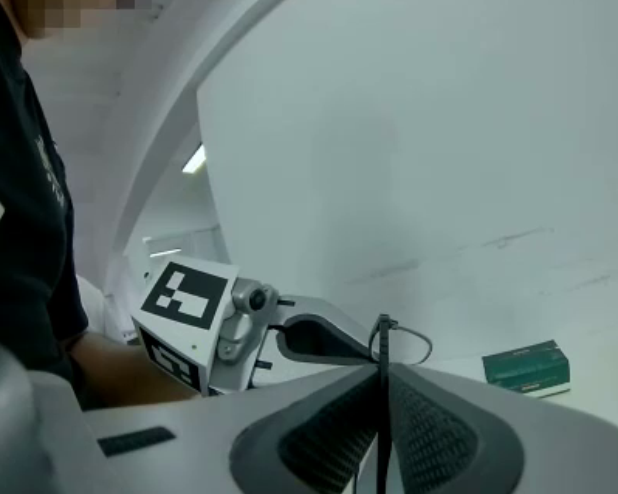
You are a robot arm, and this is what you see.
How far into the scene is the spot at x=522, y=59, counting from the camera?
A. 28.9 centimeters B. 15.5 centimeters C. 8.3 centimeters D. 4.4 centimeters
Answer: A.
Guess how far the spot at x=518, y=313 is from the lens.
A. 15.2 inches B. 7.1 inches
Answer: A.
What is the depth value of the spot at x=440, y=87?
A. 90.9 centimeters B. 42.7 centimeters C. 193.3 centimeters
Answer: B.
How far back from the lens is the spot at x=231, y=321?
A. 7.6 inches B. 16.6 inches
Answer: A.
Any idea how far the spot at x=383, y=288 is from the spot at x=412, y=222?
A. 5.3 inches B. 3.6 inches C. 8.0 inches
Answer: C.
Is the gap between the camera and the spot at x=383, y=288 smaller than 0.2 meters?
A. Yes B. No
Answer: B.
